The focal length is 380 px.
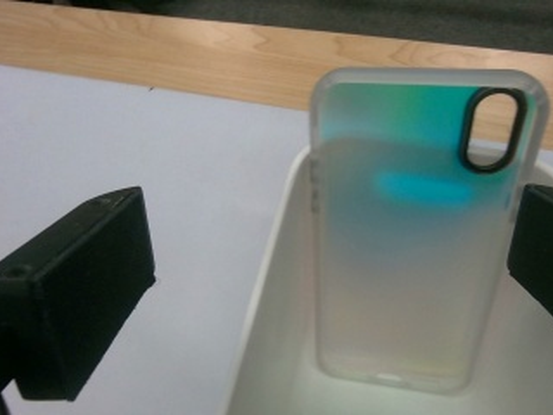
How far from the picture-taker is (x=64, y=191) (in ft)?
0.942

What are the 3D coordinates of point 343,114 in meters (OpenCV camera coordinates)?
(0.023, -0.032, 0.127)

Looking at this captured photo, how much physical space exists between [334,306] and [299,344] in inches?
1.40

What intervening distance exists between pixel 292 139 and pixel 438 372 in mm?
169

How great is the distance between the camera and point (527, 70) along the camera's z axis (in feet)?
0.889

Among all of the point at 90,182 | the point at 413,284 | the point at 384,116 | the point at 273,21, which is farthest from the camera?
the point at 273,21

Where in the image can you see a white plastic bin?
(272, 286)

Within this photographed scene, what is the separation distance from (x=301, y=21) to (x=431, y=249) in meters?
1.326

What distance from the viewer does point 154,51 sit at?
36.3cm

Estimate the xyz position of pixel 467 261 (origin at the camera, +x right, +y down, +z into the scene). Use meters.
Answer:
(0.077, 0.022, 0.145)

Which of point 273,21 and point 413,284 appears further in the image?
point 273,21

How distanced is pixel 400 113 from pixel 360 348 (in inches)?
4.49

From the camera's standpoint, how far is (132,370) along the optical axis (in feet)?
0.722

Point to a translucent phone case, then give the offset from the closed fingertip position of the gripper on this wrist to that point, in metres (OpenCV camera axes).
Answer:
(417, 234), offset (0.038, 0.004, 0.032)

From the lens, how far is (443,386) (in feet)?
0.582

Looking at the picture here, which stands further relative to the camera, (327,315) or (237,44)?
(237,44)

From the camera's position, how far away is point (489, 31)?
1.115 m

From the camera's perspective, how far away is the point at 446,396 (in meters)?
0.177

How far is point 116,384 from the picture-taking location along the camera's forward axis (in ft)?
0.718
